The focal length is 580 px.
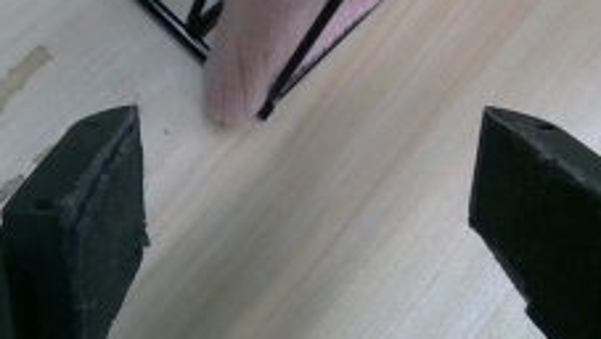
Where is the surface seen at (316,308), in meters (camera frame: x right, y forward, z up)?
(0.004, 0.163, -0.038)

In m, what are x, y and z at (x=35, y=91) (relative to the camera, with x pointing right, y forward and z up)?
(-0.077, 0.161, 0.023)

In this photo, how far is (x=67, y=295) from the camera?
0.232 ft

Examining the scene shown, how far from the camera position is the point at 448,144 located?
0.179m

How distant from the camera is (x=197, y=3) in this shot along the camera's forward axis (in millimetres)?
158

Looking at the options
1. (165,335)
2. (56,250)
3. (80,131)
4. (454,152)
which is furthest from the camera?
(454,152)

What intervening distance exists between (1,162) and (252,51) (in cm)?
8.2

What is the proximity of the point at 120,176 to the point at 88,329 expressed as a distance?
0.023 m

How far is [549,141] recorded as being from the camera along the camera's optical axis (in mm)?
90

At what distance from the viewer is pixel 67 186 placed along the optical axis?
7.3 cm

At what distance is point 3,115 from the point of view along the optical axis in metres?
0.158

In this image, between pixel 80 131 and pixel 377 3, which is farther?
pixel 377 3

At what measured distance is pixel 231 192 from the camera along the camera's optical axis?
16.5 centimetres

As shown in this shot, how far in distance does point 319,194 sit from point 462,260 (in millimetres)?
45

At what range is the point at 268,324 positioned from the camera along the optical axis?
160 millimetres

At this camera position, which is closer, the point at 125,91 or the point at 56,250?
the point at 56,250

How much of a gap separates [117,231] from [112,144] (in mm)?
13

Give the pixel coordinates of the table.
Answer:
[517, 99]
